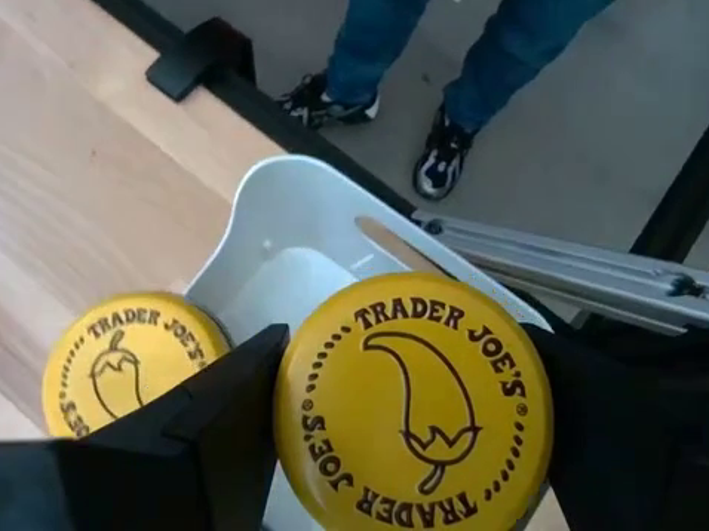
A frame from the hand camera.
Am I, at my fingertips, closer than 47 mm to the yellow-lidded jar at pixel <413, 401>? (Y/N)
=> Y
